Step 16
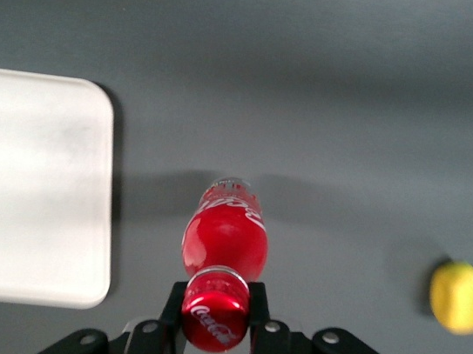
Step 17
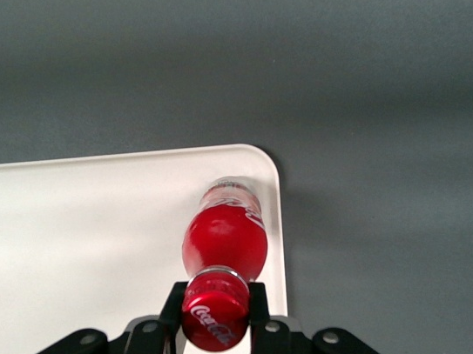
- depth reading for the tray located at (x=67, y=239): 33.0cm
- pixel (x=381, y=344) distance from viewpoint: 31.7cm
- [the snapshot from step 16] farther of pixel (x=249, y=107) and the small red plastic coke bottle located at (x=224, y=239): pixel (x=249, y=107)
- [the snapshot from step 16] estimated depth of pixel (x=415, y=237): 40.5cm
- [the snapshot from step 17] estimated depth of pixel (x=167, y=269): 32.6cm
